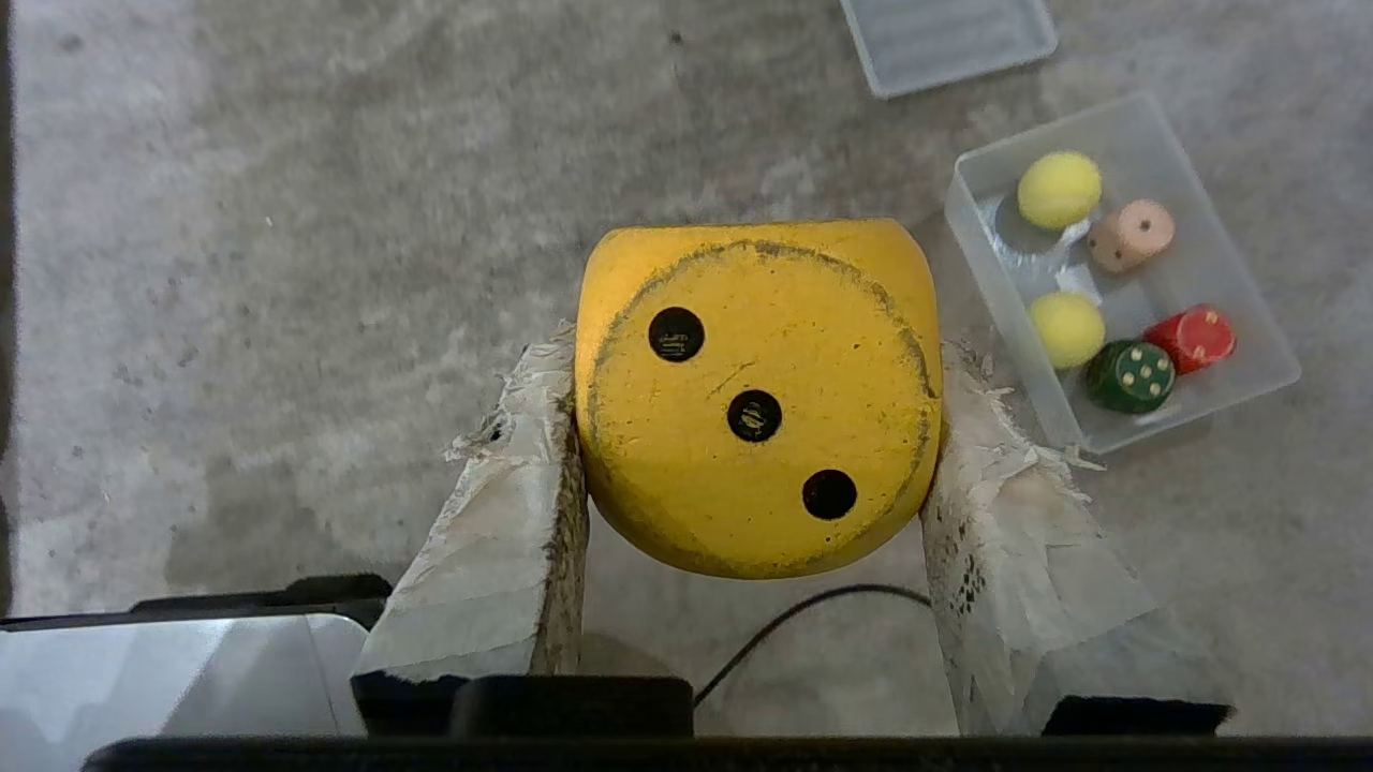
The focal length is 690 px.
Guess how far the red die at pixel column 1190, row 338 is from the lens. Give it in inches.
21.5 in.

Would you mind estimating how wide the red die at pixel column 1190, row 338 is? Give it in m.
0.053 m.

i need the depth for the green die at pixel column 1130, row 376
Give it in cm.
54.5 cm.

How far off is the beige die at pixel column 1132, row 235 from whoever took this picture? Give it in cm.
56.5 cm.

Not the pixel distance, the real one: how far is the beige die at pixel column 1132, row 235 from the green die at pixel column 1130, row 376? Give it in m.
0.120 m.

